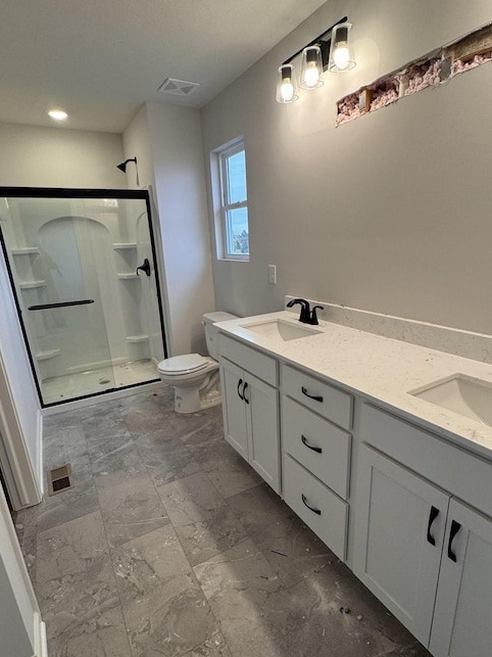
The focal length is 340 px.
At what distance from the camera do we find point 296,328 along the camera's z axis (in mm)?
1991

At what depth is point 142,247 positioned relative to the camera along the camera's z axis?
3448mm

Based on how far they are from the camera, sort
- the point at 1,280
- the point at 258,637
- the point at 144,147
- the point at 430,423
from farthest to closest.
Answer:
the point at 144,147 > the point at 1,280 > the point at 258,637 > the point at 430,423

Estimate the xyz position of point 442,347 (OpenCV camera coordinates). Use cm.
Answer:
(81, 8, 140)

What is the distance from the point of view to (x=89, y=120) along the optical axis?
3.17 meters

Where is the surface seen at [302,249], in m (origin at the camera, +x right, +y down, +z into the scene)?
(0.35, -0.47, 2.11)

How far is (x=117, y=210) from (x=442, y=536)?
11.5ft

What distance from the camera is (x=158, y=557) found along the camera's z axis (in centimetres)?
150

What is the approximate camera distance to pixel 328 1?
1.72m

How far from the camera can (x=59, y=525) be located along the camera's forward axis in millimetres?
1717

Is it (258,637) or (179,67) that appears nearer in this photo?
(258,637)

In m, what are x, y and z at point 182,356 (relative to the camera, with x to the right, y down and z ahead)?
(-0.54, 0.25, 2.94)

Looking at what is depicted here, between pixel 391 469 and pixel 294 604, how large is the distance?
0.72 meters

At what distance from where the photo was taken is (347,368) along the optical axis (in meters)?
1.27

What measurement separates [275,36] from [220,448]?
2473 millimetres

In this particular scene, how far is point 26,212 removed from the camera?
3080mm

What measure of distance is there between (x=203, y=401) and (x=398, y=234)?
6.47 feet

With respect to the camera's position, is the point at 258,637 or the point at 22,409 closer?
the point at 258,637

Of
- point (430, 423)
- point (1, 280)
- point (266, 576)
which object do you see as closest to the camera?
point (430, 423)

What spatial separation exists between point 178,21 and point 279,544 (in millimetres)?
2618

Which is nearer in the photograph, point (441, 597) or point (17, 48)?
point (441, 597)

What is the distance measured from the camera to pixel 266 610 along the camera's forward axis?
1.25 meters

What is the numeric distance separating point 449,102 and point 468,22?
0.23 meters
